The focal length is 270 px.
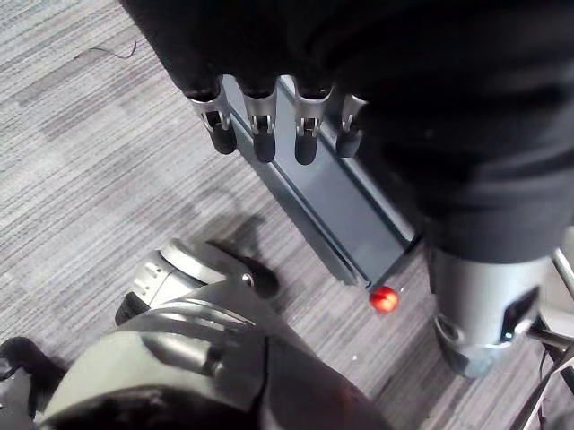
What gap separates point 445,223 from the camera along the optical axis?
0.239ft

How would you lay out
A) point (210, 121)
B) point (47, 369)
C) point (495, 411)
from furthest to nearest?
point (495, 411) > point (47, 369) > point (210, 121)

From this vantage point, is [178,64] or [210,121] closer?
[178,64]

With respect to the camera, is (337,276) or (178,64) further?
(337,276)

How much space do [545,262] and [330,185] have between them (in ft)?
1.414

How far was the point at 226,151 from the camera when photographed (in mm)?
170

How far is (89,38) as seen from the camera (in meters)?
0.511

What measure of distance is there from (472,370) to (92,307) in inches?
23.66

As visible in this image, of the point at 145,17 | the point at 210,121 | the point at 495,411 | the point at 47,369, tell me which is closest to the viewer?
the point at 145,17

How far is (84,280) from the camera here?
49.9cm

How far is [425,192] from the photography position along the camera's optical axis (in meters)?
0.069

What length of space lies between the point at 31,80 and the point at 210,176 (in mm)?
348

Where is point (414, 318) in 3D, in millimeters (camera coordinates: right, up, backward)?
(306, -246, -698)

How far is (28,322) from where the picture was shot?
472 millimetres

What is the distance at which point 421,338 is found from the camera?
0.700 meters

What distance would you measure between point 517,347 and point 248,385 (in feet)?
3.298

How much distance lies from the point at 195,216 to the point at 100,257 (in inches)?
7.22

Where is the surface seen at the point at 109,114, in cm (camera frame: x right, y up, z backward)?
(-35.3, 20.7, -51.8)

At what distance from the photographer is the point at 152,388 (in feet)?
0.356

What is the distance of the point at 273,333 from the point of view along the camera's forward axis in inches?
6.19

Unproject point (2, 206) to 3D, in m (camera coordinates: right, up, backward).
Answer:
(-0.510, 0.028, -0.467)

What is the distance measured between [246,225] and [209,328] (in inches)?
17.65

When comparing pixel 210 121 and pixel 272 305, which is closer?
pixel 210 121
